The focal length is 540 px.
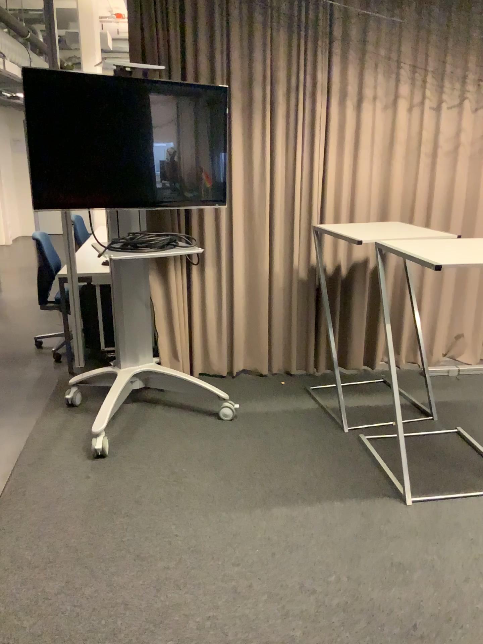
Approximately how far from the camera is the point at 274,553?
2100mm

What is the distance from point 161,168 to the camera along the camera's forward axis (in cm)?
292

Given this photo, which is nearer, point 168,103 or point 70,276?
point 168,103

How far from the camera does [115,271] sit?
323 centimetres

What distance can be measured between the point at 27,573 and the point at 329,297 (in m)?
2.43

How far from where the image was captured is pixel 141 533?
2.21 metres

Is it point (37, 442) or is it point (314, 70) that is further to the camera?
point (314, 70)

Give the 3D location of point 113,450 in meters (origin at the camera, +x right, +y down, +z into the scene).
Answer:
(-0.67, 0.71, 2.82)

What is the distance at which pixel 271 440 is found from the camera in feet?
9.69

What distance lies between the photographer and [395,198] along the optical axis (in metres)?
3.55

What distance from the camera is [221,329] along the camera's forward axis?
3.69m

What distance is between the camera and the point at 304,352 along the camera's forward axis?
3.84 meters

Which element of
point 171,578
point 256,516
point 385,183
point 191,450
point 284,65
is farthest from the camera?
point 385,183

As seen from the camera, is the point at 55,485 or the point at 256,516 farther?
the point at 55,485

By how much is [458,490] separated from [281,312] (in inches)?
65.4

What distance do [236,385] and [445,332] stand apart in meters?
1.56

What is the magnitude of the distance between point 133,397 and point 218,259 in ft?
3.46

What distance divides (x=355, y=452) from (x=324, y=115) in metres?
2.03

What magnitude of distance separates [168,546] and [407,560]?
935 millimetres

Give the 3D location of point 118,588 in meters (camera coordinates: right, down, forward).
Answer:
(-0.44, 0.98, 1.92)

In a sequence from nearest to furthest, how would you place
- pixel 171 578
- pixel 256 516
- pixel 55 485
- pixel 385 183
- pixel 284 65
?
pixel 171 578
pixel 256 516
pixel 55 485
pixel 284 65
pixel 385 183

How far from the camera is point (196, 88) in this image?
2.91 m

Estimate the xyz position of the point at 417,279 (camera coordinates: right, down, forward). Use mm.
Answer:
(1230, -248, 3719)
